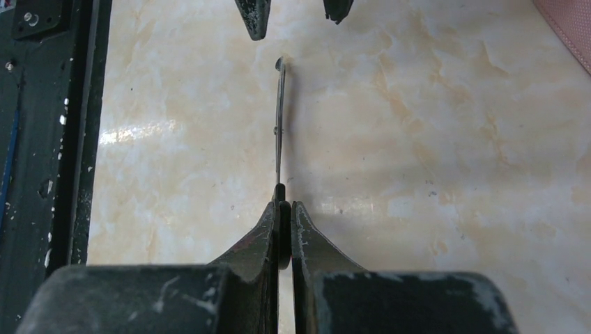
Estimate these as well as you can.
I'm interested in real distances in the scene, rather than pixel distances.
Prompt: Work out how far the spot at pixel (304, 85) is from the spot at pixel (249, 210).
Response: About 96 mm.

Prompt: what is distance of the spot at pixel (396, 255) to the camera
Response: About 175 mm.

Prompt: please estimate depth for the spot at pixel (206, 101)
Response: About 237 mm.

Prompt: camera distance: the spot at pixel (527, 107) less than the spot at pixel (255, 252)? (Y/N)
Response: N.

Prompt: Which of the spot at pixel (249, 210) and the spot at pixel (571, 307) is at the front, depth-wise?
Response: The spot at pixel (571, 307).

